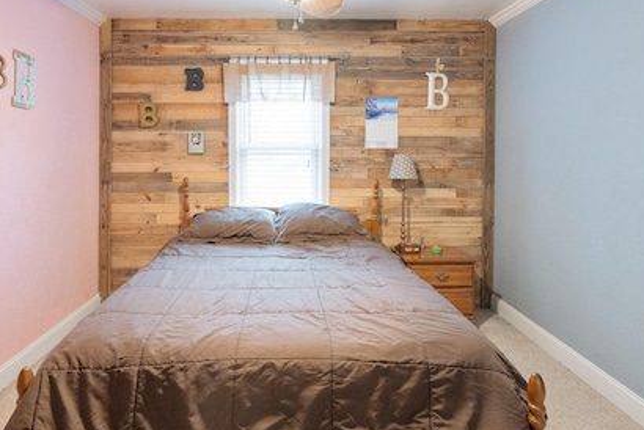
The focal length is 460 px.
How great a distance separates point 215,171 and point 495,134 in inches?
91.6

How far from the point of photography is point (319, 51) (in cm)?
365

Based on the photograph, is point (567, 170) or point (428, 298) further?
point (567, 170)

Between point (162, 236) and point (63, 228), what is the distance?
80cm

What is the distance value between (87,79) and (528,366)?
364 centimetres

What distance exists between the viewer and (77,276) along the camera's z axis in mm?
3384

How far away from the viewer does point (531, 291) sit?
3.43m

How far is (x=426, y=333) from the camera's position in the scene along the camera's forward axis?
174cm

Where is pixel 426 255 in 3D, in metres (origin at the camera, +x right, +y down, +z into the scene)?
(0.77, 0.28, 3.56)

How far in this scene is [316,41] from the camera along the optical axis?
11.9ft

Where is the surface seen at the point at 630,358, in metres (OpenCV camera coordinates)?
(1.53, 0.70, 2.50)

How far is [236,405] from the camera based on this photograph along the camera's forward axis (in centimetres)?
155

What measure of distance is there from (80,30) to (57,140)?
0.90m

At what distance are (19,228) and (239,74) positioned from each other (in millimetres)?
1917

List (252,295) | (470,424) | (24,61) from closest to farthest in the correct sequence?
(470,424) → (252,295) → (24,61)

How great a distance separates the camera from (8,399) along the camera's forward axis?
2434 millimetres

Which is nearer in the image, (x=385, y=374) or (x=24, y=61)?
(x=385, y=374)

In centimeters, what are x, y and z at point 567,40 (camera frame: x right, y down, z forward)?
(151, -109, 286)

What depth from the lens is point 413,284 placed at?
232 cm

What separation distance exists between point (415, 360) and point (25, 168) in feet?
8.01

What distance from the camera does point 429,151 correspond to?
3849mm

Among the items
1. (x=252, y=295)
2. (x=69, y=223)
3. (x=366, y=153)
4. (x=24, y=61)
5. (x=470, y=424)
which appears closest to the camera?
(x=470, y=424)

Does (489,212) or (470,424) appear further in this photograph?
(489,212)
